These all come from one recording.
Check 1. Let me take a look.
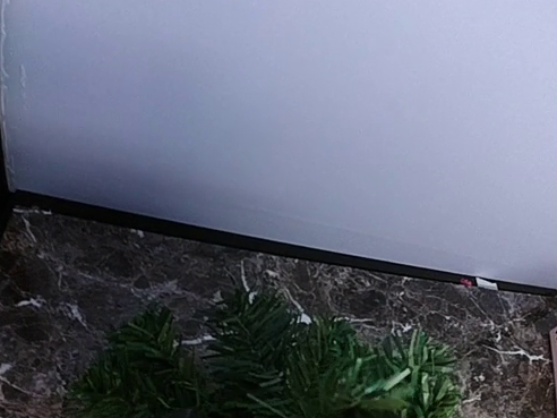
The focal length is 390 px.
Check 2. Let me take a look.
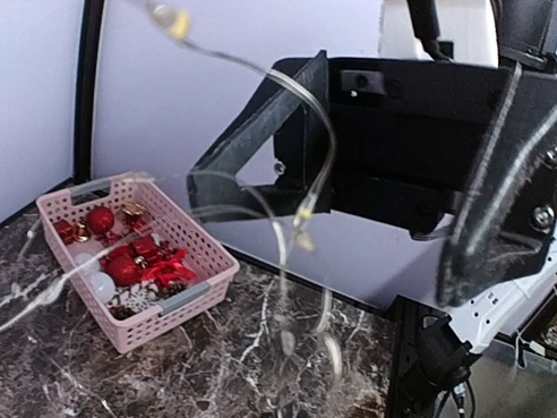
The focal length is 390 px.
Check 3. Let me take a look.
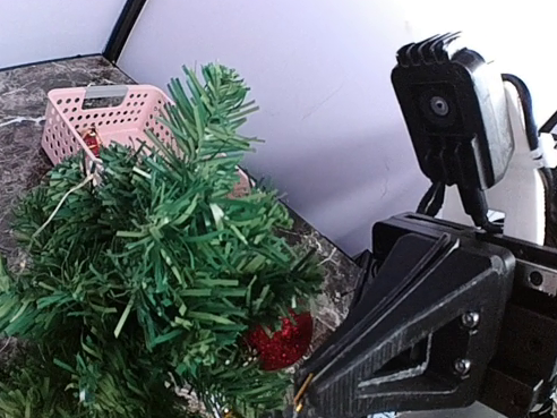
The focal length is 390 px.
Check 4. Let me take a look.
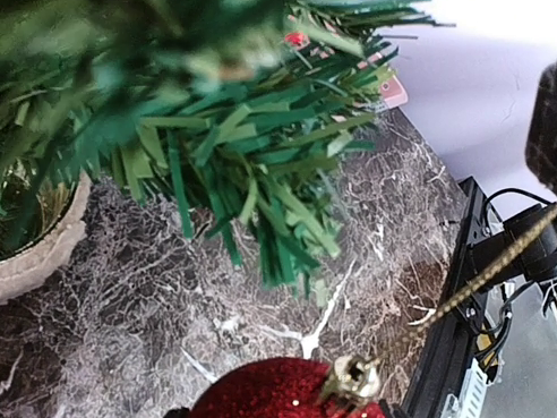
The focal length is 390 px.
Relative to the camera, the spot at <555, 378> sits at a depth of 53.6 cm.
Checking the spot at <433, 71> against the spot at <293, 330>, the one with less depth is the spot at <293, 330>.
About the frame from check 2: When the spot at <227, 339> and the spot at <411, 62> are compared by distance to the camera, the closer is the spot at <411, 62>.
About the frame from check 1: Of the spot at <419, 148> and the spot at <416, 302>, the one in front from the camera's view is the spot at <419, 148>.
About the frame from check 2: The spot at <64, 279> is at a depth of 53.4 cm.
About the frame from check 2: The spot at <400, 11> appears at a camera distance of 13.0 cm.
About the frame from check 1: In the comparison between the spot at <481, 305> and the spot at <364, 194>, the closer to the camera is the spot at <364, 194>.
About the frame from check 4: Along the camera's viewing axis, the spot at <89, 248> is 21.5 cm out.
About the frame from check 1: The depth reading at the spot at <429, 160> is 43.7 cm.
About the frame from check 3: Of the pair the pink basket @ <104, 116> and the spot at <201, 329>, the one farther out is the pink basket @ <104, 116>.
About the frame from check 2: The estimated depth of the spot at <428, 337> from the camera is 47.1 cm.
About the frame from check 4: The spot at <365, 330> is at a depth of 31.7 cm.
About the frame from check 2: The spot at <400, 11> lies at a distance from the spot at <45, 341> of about 53.8 cm.
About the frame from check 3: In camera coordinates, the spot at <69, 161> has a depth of 16.3 cm.
